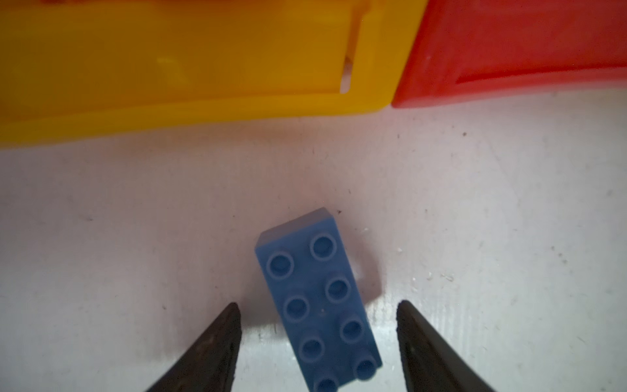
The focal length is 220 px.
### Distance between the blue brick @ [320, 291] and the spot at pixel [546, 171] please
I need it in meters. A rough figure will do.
0.13 m.

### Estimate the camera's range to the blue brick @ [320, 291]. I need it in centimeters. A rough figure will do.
8 cm.

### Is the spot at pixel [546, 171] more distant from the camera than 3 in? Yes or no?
Yes.

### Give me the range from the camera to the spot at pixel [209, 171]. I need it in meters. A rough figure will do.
0.09 m.

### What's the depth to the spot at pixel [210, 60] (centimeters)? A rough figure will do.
6 cm.

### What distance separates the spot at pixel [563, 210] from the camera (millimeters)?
114 mm.

